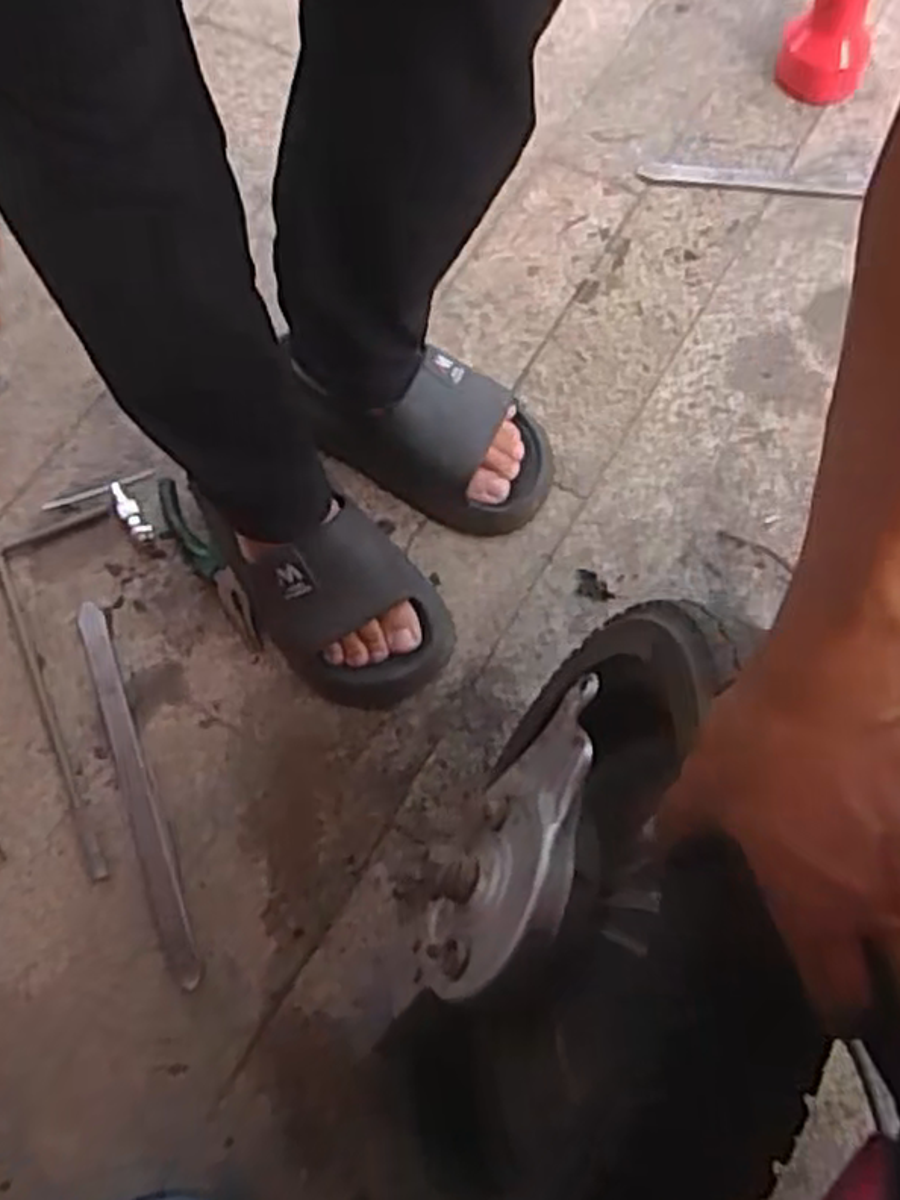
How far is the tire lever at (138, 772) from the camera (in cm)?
76.0
